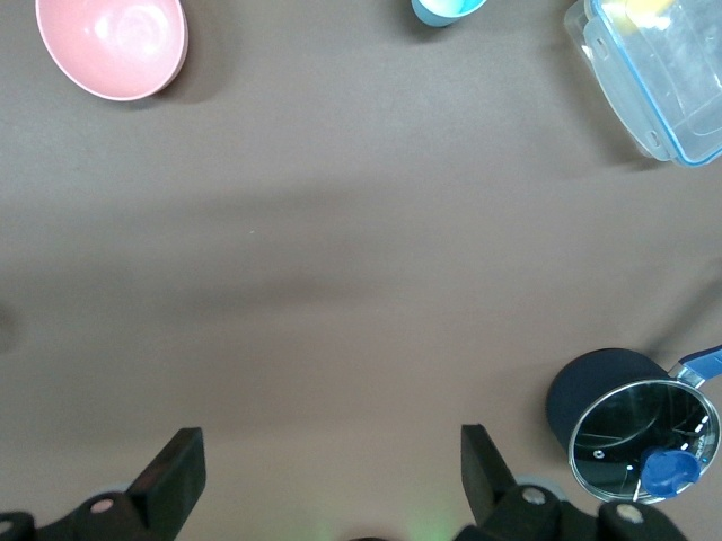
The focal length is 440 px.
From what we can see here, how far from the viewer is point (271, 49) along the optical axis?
44.9cm

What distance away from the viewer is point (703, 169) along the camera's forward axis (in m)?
0.48

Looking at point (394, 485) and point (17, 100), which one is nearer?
point (17, 100)

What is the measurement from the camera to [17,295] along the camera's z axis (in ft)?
1.74

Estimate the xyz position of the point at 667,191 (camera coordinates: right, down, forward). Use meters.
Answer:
(0.345, -0.092, 0.491)

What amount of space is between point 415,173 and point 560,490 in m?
0.50

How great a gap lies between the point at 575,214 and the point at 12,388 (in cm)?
74.4

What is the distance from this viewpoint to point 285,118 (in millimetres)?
470

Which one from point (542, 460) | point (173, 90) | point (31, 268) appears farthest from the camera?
point (542, 460)

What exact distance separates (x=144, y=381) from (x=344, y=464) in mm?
291

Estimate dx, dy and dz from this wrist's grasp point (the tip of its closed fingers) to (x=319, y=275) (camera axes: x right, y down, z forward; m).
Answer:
(-0.042, -0.056, 0.359)

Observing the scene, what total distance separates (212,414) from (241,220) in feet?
0.88

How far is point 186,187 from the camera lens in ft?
1.61

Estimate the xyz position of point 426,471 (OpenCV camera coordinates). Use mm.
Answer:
(89, 281, 611)

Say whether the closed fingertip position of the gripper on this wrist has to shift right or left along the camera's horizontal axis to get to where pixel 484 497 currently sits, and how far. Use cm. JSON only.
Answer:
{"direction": "right", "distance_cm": 4.4}

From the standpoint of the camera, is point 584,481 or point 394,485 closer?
point 584,481

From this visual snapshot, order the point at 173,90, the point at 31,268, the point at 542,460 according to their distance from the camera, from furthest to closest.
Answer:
the point at 542,460 > the point at 31,268 > the point at 173,90

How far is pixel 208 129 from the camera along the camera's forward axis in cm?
47.2

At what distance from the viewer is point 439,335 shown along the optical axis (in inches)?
21.51

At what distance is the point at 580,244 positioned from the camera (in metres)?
0.51

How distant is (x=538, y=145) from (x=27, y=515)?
19.80 inches

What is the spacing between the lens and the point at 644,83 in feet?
1.27

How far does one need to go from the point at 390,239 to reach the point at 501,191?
13.6cm

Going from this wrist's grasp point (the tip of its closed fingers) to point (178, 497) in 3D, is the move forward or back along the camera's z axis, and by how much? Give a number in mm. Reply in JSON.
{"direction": "back", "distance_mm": 36}

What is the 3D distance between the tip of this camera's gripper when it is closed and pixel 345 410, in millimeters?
434

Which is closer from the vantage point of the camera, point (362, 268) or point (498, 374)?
point (362, 268)

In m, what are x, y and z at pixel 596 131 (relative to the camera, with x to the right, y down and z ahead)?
(0.253, -0.154, 0.472)
